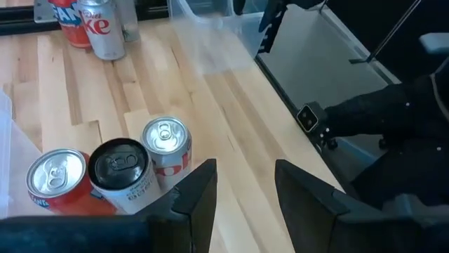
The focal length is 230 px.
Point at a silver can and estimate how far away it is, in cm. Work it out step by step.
Location: (100, 20)
Endpoints: (86, 32), (120, 24)
Size in pixels = √((120 − 86)² + (32 − 24)²) = 35 px
Real size ≈ 6.5 cm
Depth = focal length × real size / size in pixels = 230 × 6.5 / 35 = 42.7 cm
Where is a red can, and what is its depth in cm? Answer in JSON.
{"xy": [66, 10], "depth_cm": 42.2}
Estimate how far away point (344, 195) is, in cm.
7.0
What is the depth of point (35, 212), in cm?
31.3
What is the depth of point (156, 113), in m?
0.435
